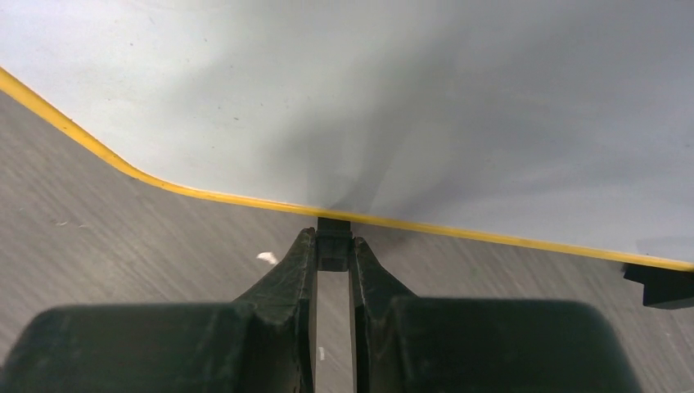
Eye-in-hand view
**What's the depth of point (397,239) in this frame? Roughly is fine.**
About 17 centimetres

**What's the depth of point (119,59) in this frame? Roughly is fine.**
About 15 centimetres

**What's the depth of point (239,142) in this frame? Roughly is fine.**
About 16 centimetres

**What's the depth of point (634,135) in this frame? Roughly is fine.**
About 14 centimetres

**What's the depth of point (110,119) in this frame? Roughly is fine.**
About 16 centimetres

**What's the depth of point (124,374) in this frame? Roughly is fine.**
About 3 centimetres

